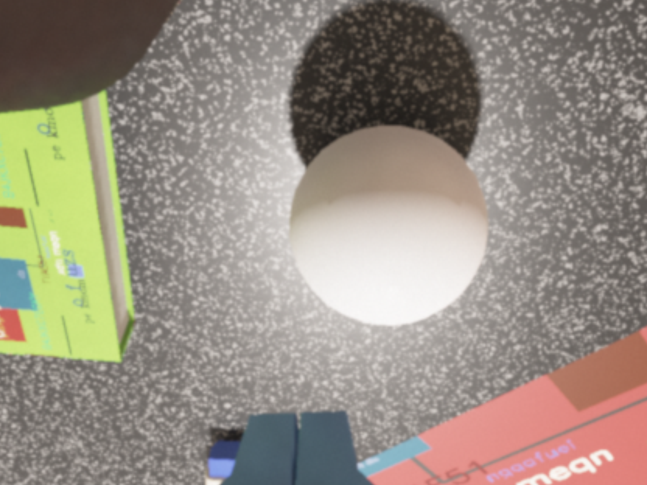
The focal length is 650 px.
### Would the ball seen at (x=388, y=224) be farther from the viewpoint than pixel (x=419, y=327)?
no

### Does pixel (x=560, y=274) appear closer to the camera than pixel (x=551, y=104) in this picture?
no

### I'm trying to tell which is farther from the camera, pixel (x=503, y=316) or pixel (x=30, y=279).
pixel (x=503, y=316)

